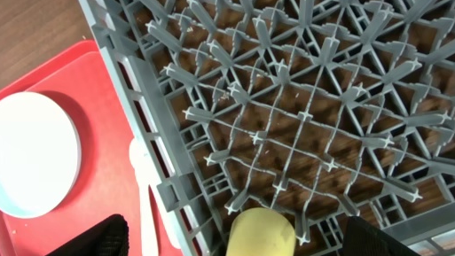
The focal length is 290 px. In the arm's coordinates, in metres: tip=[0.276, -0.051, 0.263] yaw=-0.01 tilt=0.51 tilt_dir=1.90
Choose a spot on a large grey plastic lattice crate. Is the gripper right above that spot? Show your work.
Large grey plastic lattice crate: pixel (315, 80)
Where the gripper would land: (275, 164)
Offset right in the picture ≈ 0.049 m
Offset up in the picture ≈ 0.103 m
Picture right, in the arm's axes = (cos(yaw), sin(yaw)) = (cos(-0.01), sin(-0.01)) = (1.000, -0.010)
Picture up, in the arm's axes = (-sin(yaw), cos(yaw)) = (0.010, 1.000)
Move = offset right × picture right + offset up × picture up = 0.049 × (1.000, -0.010) + 0.103 × (0.010, 1.000) = (0.050, 0.103) m
Target = tip + move = (0.276, -0.051) + (0.050, 0.103) = (0.326, 0.052) m
Length of the move = √(0.050² + 0.103²) = 0.114 m
Lined up (within 0.02 m)? 0.114 ≥ 0.02, so no
